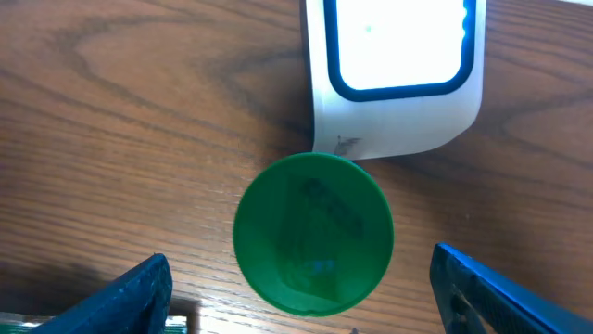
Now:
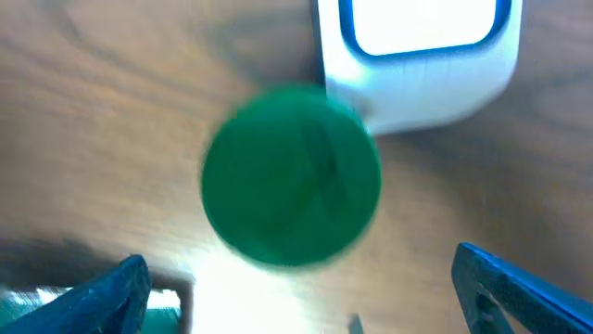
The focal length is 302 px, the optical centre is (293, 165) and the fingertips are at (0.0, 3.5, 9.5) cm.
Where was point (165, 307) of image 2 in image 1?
[172, 327]
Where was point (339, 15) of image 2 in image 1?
[326, 56]
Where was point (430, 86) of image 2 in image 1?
[409, 120]
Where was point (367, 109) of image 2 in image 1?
[353, 139]
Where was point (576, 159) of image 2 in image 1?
[545, 176]
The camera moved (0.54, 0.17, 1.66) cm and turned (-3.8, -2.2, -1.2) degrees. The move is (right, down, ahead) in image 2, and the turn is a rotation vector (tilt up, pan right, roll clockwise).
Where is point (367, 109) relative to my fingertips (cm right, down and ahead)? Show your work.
Same point in image 1: (353, 139)
Lens distortion: small, but the parallax is too slight for a reliable depth
Depth by eye ≈ 14.3 cm
Right of the camera = (x - centre x) × depth / focal length = (367 - 293) × 14.3 / 302 = 3.5 cm
Down from the camera = (y - centre y) × depth / focal length = (109 - 165) × 14.3 / 302 = -2.7 cm
Offset = (right, down, depth) - fingertips = (3.5, -2.7, 14.3) - (0.0, 3.5, 9.5) = (3.5, -6.2, 4.8) cm
Is that point where the fingertips would close? no
